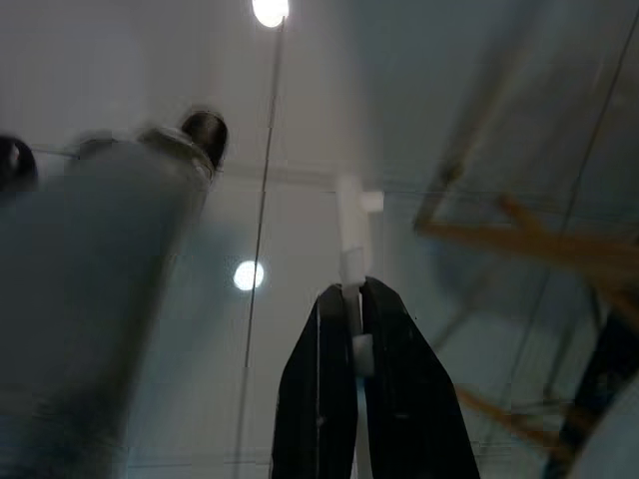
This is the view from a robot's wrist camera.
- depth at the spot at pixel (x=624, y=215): 857 mm
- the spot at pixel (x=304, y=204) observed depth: 672 mm
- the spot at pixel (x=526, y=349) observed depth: 854 mm
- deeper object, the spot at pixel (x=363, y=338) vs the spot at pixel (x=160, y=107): the spot at pixel (x=160, y=107)
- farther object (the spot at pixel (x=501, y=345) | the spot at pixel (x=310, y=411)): the spot at pixel (x=501, y=345)
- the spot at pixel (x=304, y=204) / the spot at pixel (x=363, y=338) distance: 594 mm
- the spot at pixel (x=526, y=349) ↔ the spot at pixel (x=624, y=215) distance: 356 mm
